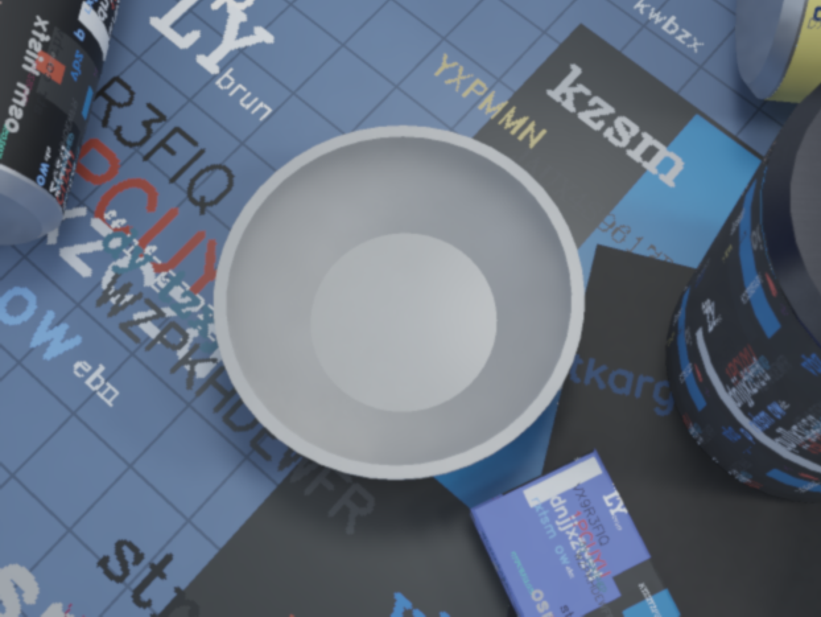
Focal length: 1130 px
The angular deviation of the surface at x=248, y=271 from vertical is 28 degrees.
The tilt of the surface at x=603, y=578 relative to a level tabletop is 0 degrees.
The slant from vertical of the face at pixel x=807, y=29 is 30 degrees.
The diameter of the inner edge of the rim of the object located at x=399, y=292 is 3 inches.
